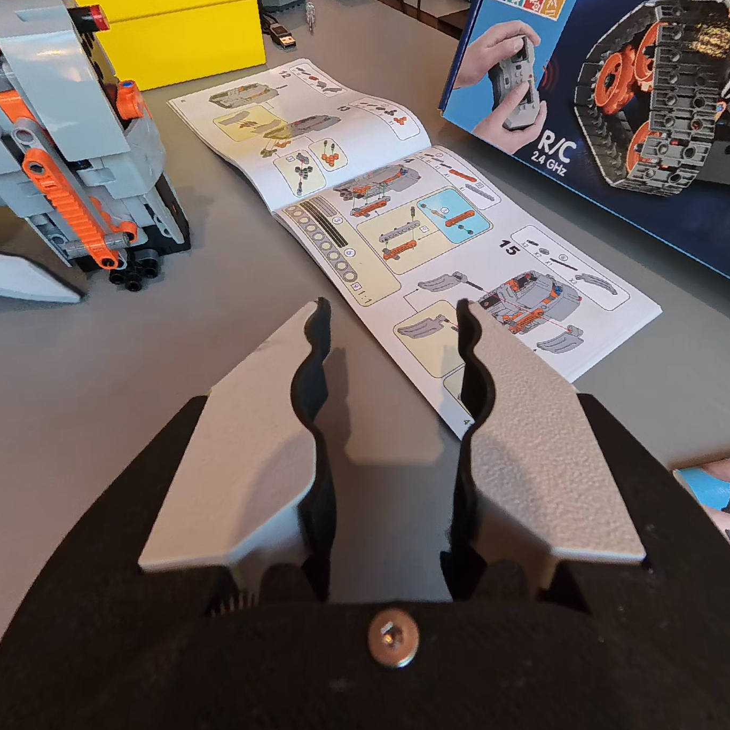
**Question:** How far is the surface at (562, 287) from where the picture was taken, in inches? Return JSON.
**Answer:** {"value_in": 8.4}

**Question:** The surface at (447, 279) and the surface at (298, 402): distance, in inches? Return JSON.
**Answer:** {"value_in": 5.9}

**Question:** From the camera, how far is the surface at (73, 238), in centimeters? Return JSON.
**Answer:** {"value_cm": 20.7}

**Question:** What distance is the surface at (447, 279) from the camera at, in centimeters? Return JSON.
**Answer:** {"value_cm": 22.1}

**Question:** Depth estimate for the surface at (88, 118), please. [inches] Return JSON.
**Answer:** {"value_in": 6.4}

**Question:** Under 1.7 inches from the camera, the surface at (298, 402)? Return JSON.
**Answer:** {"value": false}

